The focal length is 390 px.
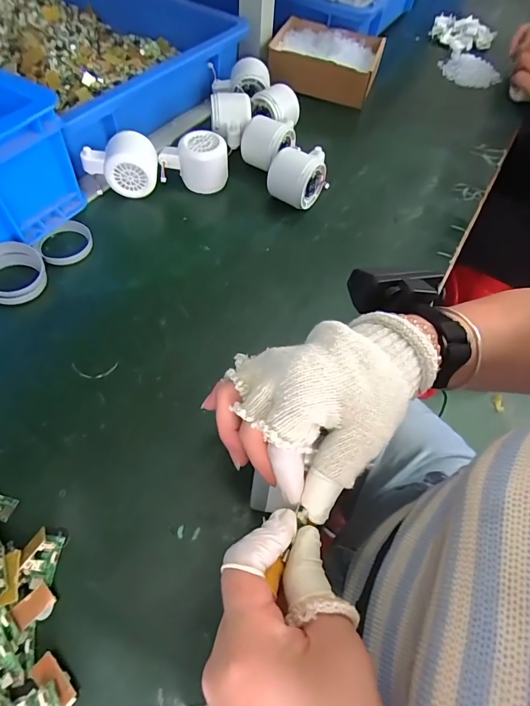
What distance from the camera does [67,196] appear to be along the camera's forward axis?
450mm

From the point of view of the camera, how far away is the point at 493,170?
1.831ft

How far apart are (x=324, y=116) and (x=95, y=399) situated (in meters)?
0.572

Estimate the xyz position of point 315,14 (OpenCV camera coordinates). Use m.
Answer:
(0.089, -0.590, 0.682)

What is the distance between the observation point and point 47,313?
1.296 ft

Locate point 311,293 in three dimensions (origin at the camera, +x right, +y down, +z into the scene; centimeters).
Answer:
(5.2, -6.6, 43.7)

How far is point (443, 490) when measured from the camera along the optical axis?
31.8 centimetres

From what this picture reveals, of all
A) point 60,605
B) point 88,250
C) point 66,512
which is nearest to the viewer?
point 60,605

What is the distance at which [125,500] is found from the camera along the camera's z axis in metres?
0.301

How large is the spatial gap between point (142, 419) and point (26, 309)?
17.8 cm

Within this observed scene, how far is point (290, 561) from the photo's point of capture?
0.687ft

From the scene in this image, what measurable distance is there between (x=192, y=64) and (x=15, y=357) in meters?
0.465

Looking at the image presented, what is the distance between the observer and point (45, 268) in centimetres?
42.1

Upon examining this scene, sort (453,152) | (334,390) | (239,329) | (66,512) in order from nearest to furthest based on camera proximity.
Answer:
1. (334,390)
2. (66,512)
3. (239,329)
4. (453,152)

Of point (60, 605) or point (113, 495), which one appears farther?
point (113, 495)

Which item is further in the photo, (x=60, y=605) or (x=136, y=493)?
(x=136, y=493)

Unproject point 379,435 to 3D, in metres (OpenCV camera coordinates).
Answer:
(0.066, 0.047, 0.226)

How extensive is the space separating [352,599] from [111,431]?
0.242 metres

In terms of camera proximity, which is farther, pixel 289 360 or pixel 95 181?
pixel 95 181

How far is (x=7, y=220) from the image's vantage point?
0.400 m

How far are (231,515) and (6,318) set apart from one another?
292mm

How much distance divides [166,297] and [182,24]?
24.52 inches

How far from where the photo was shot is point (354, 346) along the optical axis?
23.1 cm
